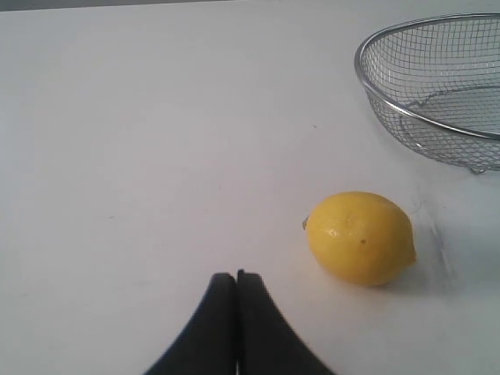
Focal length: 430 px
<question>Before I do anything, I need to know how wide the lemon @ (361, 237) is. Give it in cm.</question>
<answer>Probably around 5.7 centimeters.</answer>
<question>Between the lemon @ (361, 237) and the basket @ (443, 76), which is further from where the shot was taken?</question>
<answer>The basket, it's more distant.</answer>
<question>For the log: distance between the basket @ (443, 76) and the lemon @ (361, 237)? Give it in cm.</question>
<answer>It's about 28.7 centimeters.</answer>
